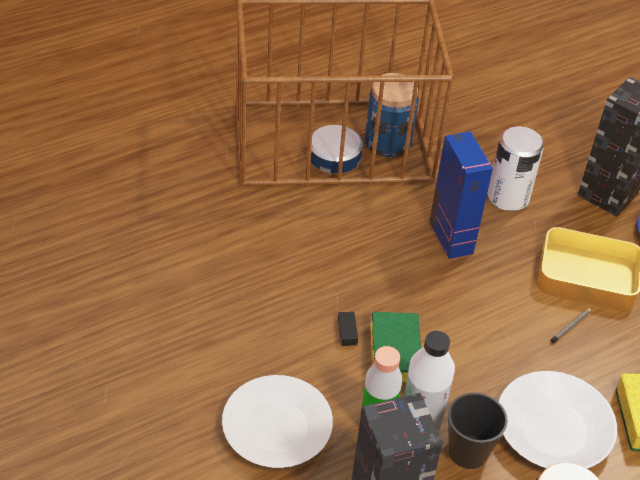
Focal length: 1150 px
[request] Can I get the width of the plate at 277,421? No need to be exact. Write numbers in words.
[reply] Fourteen centimetres
[request] Which is nearer in depth, the box at 615,152 or the plate at 277,421?
[reply] The plate
